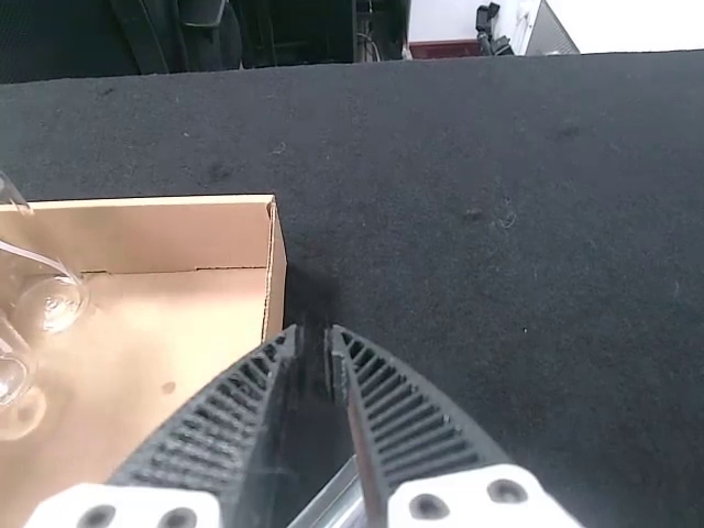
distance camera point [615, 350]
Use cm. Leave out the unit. 24.3
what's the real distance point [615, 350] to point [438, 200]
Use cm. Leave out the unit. 12.6
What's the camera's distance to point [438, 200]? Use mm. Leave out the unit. 306
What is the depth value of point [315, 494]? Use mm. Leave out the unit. 215
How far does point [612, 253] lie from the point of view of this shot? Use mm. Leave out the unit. 276
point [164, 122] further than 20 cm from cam Yep.
